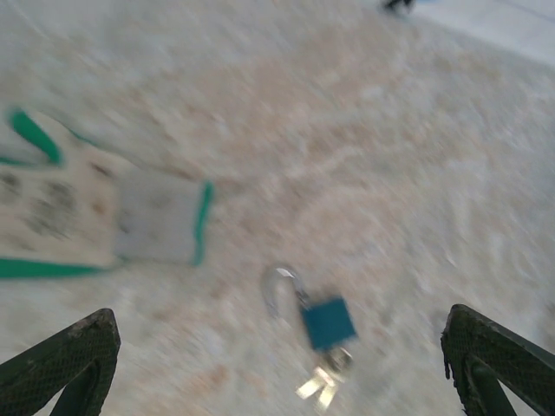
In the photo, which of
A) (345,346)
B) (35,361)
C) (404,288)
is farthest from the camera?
(404,288)

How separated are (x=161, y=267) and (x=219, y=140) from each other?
0.12m

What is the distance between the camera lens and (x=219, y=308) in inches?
10.40

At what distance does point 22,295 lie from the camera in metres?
0.24

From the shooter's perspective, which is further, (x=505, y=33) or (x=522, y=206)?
(x=505, y=33)

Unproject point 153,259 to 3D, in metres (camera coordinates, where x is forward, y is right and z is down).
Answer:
(0.263, -0.095, 0.039)

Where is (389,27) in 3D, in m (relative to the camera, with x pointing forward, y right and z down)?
(0.409, 0.138, -0.222)

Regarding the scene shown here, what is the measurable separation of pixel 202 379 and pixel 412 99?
0.35 m

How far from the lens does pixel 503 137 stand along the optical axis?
1.295ft

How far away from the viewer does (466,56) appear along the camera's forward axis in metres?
0.42

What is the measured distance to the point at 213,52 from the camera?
13.28 inches

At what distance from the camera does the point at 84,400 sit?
81 mm

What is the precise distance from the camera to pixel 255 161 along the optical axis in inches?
12.21

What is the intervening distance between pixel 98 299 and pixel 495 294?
352 mm

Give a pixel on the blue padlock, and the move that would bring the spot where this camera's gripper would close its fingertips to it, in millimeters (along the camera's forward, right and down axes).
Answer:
(328, 322), offset (171, 39, 56)

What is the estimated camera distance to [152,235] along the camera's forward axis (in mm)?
252

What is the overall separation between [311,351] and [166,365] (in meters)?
0.11

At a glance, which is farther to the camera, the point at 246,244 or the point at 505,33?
the point at 505,33
